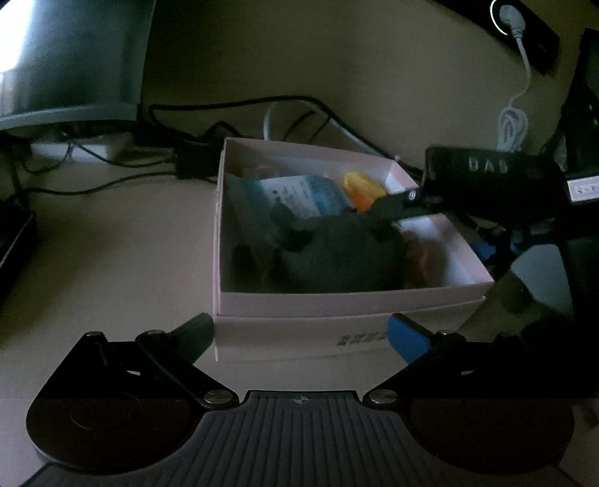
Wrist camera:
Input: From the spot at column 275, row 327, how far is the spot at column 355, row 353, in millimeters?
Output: Around 79 mm, point to point.
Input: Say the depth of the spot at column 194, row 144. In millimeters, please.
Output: Somewhere near 311 mm.
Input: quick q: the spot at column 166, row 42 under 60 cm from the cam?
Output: yes
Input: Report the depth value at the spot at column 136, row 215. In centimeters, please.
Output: Roughly 24.0 cm from the viewpoint.
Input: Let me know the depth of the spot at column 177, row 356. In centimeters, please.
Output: Approximately 7.9 cm.
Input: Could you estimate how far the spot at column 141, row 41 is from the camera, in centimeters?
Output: Somewhere near 16.6 cm.
